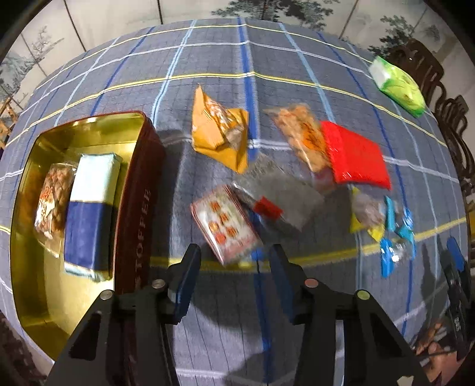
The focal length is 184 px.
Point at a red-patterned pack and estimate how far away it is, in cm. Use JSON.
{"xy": [228, 228], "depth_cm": 12.2}
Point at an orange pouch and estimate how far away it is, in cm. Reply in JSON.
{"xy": [219, 130], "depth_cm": 13.4}
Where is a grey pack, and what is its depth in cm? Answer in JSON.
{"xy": [282, 199], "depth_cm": 12.7}
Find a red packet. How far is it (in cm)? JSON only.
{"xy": [356, 157], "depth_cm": 14.6}
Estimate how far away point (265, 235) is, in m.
0.15
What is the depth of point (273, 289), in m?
0.13
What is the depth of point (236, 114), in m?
0.15
